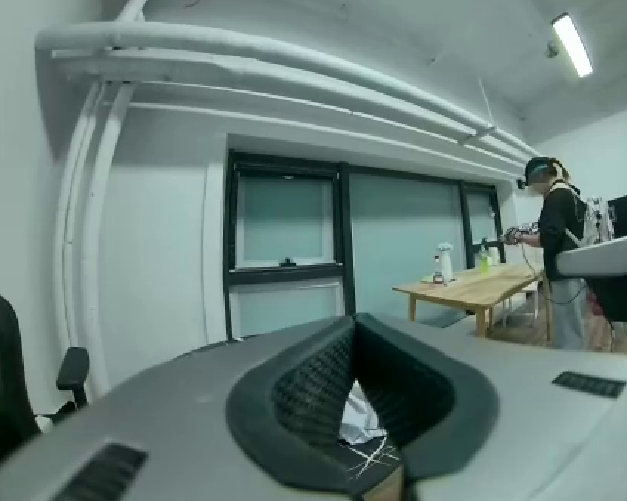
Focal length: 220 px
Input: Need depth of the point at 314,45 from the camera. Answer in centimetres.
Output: about 132.8 centimetres
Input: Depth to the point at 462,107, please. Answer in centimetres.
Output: about 192.3 centimetres
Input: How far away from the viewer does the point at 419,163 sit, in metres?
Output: about 1.742 metres
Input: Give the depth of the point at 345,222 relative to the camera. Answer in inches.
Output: about 68.9 inches
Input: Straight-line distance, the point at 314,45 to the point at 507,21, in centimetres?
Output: about 214.8 centimetres
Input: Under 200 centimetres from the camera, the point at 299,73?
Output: yes
